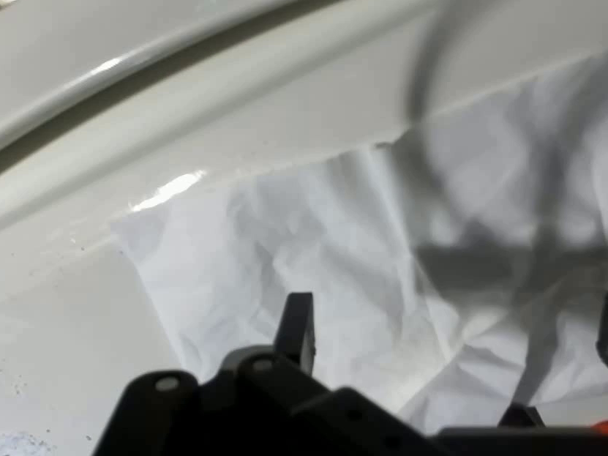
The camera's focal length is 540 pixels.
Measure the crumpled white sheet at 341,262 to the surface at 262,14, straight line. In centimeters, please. 9.2 centimeters
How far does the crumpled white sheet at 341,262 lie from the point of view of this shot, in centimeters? 20.7 centimeters
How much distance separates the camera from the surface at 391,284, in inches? 8.2 inches
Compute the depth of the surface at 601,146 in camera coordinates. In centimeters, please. 17.2 centimeters
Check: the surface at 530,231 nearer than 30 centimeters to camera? yes
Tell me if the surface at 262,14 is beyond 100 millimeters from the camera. yes
